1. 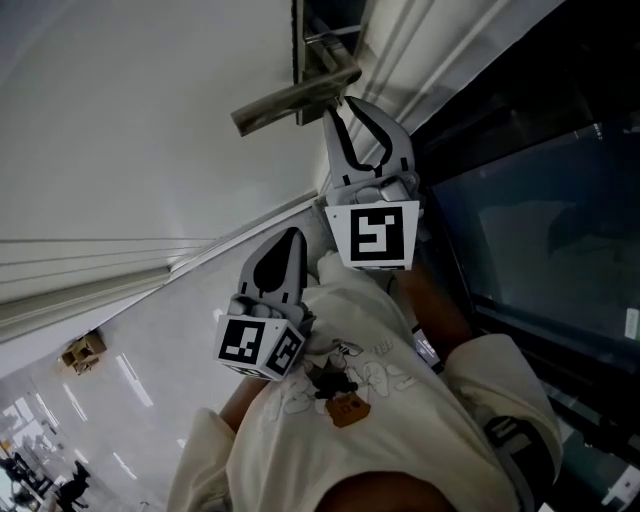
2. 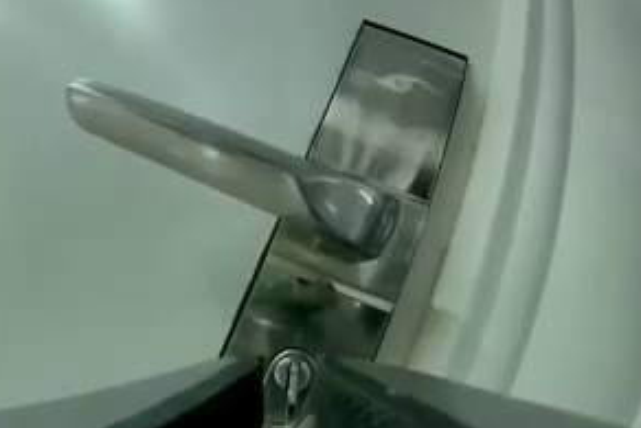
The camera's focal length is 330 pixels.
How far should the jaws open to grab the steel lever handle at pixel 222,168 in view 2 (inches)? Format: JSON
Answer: {"result_in": 0.8}
